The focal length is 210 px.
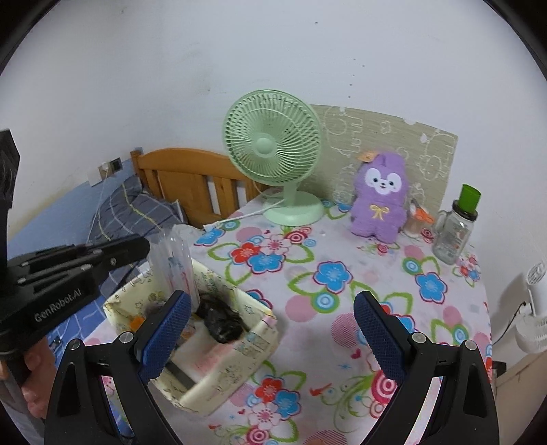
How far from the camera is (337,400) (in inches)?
8.06

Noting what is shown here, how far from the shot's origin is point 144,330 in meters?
0.07

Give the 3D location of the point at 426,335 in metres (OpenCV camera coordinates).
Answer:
(0.264, 0.172, 0.256)

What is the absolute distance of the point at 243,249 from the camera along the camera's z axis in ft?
1.53

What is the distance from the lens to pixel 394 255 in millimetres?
421

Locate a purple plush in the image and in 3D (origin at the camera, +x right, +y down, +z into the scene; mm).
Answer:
(379, 202), at (247, -73, 433)

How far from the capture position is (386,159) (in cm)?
45.2

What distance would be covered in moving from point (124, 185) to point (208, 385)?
1296mm

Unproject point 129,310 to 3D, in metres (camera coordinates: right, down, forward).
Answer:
(-0.222, 0.119, 0.258)

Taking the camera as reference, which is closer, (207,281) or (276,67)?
(207,281)

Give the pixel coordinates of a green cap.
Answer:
(469, 198)

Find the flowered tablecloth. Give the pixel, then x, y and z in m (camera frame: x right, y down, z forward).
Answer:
(342, 274), at (0.138, 0.078, 0.391)

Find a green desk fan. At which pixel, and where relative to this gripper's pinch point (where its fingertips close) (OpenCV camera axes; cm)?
(274,154), offset (0.3, -19.2, 26.2)

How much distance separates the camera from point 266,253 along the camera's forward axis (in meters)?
0.45

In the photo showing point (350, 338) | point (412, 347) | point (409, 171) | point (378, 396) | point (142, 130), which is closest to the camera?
point (412, 347)

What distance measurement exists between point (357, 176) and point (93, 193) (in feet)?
4.41

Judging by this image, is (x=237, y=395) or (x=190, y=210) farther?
(x=190, y=210)

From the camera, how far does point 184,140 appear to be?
2.661ft

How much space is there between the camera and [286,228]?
524 millimetres

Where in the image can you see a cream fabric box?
(239,363)

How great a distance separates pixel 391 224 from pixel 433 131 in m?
0.27

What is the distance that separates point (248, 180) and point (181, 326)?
2.153 ft
